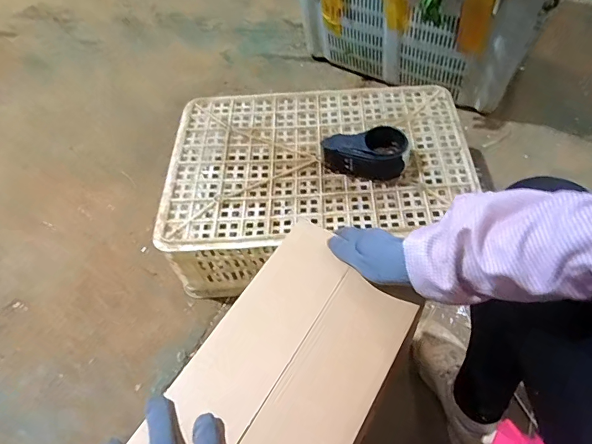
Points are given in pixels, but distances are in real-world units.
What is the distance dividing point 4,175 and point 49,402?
59.1cm

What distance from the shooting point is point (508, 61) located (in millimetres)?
936

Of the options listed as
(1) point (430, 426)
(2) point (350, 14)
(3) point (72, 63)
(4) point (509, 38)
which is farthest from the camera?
(3) point (72, 63)

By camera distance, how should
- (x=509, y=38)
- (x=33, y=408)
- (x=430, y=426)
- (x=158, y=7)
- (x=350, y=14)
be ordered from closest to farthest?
(x=430, y=426) < (x=33, y=408) < (x=509, y=38) < (x=350, y=14) < (x=158, y=7)

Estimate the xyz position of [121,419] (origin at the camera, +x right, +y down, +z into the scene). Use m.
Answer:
(-0.290, 0.334, 0.734)

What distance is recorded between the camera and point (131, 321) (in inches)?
33.03

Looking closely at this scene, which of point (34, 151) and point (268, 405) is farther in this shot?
point (34, 151)

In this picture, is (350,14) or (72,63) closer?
(350,14)

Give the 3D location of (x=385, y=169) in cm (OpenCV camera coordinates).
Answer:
(16.1, -9.3, 73.5)

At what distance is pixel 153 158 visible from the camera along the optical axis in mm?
1088

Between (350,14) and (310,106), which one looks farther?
(350,14)

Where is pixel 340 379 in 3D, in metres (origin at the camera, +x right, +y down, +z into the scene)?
(0.049, 0.169, 0.444)

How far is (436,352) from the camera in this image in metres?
0.67

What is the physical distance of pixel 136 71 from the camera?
4.202 ft

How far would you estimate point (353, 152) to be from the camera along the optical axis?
72.8 cm

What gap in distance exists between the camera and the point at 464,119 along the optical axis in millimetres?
1033

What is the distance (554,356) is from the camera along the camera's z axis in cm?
41.5

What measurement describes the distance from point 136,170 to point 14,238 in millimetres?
289

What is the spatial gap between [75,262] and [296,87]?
69.4 cm

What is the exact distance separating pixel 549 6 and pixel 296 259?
30.53 inches

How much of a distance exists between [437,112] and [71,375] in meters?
0.85

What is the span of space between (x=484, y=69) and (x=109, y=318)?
976 millimetres

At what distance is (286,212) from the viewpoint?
2.439 feet
